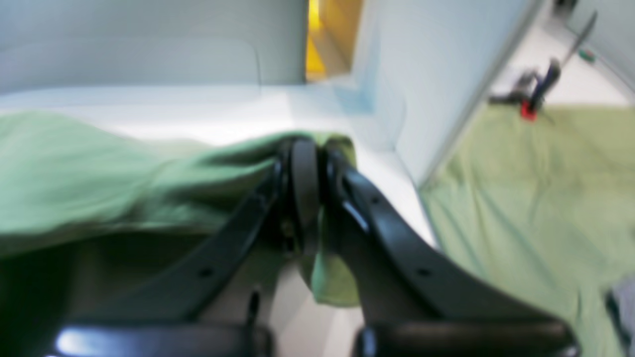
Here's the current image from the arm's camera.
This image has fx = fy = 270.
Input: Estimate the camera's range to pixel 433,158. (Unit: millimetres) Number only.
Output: 401
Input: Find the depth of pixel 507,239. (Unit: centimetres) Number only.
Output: 39.0
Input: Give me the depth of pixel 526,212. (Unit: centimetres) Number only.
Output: 42.7
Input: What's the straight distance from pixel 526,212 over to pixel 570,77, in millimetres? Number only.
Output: 676
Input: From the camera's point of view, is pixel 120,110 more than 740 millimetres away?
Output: no
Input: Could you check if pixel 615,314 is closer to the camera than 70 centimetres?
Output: yes
